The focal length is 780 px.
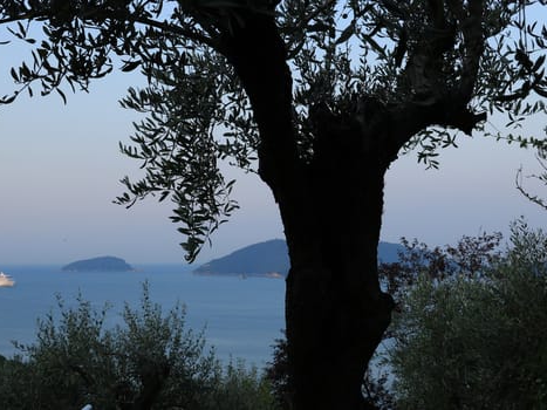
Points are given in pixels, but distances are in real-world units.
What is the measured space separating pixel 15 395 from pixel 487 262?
35.5ft

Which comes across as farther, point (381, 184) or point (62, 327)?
point (62, 327)

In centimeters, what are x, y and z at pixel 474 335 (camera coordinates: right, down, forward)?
(378, 245, 1454)

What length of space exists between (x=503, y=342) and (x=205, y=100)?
859 centimetres

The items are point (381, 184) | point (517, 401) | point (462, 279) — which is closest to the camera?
point (381, 184)

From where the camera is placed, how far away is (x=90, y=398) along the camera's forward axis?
14025mm

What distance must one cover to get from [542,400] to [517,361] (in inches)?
212

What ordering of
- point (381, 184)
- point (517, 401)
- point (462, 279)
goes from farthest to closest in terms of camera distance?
point (462, 279)
point (517, 401)
point (381, 184)

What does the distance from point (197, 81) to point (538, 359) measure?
6.17m

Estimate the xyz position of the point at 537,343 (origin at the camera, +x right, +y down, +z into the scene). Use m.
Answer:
(4.34, 2.28, 12.73)

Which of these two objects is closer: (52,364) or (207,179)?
(207,179)

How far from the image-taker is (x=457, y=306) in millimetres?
15511

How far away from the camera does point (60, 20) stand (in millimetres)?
4444

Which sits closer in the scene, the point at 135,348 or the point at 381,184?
the point at 381,184

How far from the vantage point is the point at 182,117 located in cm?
775

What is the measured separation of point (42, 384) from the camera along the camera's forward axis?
46.3 feet

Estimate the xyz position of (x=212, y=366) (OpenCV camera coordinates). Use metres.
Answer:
(-1.16, 3.07, 14.82)

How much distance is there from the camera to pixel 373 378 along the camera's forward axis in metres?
20.3

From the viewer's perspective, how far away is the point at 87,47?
20.8 feet

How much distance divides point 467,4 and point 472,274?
12.6 meters

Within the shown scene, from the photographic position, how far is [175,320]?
48.2ft

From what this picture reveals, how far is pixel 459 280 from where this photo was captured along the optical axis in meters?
16.4

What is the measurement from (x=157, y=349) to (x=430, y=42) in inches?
397
